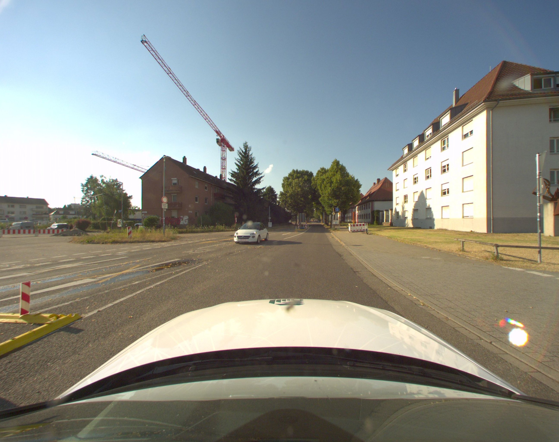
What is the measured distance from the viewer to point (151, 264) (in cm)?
753

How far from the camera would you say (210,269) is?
260 inches

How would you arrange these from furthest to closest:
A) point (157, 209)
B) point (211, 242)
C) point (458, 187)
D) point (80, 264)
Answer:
point (157, 209) → point (458, 187) → point (211, 242) → point (80, 264)

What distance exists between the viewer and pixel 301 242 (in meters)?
16.0

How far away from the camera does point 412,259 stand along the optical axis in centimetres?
821

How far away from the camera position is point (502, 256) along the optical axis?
7.99 m

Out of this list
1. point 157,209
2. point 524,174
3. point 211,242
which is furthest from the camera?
point 157,209

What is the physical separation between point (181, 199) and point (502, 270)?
129 feet

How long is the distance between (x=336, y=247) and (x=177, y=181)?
33.6 m

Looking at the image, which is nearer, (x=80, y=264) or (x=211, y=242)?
(x=80, y=264)

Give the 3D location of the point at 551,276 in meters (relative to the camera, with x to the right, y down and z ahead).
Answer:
(7.04, 1.48, 5.50)

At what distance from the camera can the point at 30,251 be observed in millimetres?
12452

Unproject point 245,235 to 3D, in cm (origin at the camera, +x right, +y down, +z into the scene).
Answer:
(-248, 102, 1381)

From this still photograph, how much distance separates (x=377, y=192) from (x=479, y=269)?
58273mm

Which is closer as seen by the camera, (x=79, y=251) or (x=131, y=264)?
(x=131, y=264)

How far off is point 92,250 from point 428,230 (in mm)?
30718

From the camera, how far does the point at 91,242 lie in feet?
53.4

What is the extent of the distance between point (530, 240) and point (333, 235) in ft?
47.9

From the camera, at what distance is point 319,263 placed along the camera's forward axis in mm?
7647

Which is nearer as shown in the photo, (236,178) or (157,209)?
(157,209)

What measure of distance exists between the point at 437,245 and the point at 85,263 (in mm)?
16307

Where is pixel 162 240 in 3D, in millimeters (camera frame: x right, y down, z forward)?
(-9723, 1670, 16788)

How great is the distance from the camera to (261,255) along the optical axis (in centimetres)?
929
